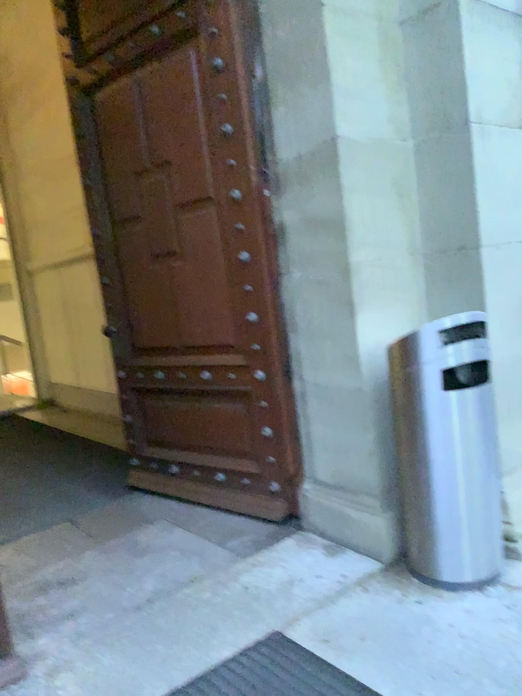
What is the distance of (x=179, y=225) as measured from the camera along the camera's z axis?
321 centimetres

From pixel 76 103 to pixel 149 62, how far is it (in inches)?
32.1

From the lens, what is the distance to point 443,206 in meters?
2.54

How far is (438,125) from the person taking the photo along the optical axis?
98.6 inches

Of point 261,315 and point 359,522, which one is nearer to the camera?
point 359,522

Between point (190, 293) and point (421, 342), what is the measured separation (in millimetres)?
1518

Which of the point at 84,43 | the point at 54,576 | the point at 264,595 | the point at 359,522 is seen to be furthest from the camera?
the point at 84,43

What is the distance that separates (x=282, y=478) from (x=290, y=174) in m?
1.51

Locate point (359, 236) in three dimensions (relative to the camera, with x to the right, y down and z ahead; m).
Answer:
(0.41, -0.43, 2.40)

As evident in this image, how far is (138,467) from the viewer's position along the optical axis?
12.4ft

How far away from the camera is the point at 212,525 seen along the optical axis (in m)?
3.10

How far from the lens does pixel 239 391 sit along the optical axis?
10.3 ft

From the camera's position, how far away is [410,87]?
2.55 m

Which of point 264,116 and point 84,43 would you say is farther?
point 84,43

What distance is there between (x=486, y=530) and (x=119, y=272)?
101 inches

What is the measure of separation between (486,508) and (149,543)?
1654 millimetres

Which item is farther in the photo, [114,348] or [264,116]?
[114,348]

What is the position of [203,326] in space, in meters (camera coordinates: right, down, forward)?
(-0.31, -0.08, 3.22)

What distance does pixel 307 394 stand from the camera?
9.15 feet

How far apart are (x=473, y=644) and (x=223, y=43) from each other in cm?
274

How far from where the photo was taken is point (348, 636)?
2002 millimetres

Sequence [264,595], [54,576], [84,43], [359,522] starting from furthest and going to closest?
[84,43], [54,576], [359,522], [264,595]

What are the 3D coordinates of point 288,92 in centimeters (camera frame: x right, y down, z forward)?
(12, -109, 253)
